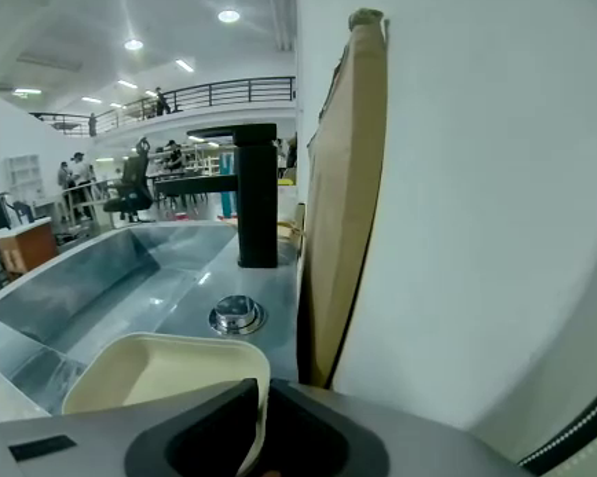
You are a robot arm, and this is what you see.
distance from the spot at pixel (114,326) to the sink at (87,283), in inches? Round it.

Approx. 6 in.

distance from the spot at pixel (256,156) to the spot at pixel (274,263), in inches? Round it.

Approx. 5 in.

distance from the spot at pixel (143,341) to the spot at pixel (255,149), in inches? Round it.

Approx. 8 in.

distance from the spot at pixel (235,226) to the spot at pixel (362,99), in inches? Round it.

Approx. 16 in.

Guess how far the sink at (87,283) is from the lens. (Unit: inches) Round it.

Approx. 12 in.

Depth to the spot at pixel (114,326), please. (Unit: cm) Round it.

Approx. 28 cm.

